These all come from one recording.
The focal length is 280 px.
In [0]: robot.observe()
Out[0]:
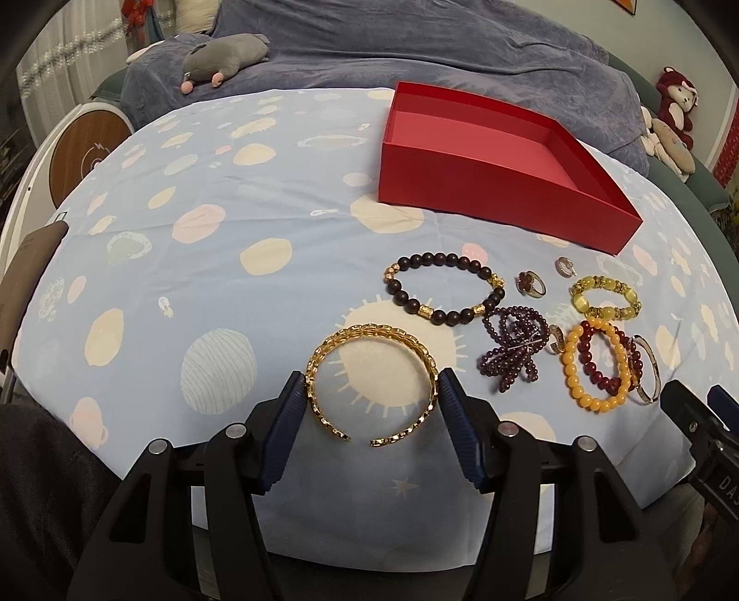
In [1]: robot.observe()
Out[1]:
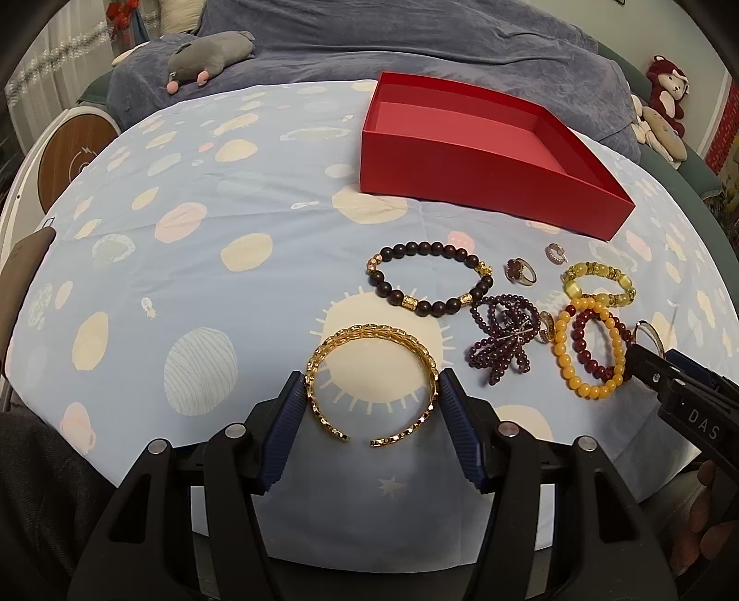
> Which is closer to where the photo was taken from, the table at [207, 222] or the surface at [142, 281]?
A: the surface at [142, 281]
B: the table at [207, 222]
A: the surface at [142, 281]
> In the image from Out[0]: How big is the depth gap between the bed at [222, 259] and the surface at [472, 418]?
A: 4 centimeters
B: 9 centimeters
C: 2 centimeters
B: 9 centimeters
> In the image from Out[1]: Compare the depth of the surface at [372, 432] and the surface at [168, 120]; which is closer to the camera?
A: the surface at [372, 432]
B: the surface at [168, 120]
A: the surface at [372, 432]
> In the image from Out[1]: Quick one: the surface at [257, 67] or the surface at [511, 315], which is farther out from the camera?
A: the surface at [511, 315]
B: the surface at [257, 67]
B: the surface at [257, 67]
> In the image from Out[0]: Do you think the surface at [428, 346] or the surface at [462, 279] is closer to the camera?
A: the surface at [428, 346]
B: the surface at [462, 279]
A: the surface at [428, 346]
